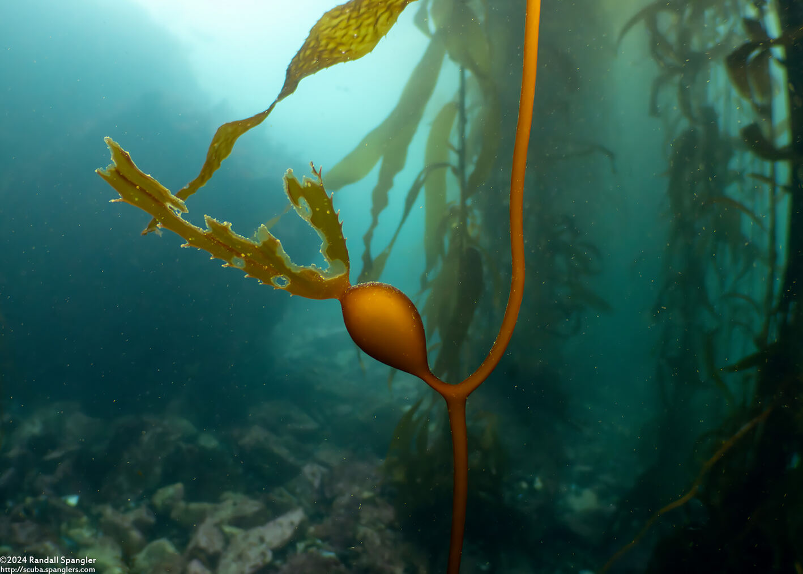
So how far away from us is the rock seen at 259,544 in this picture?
41 inches from the camera.

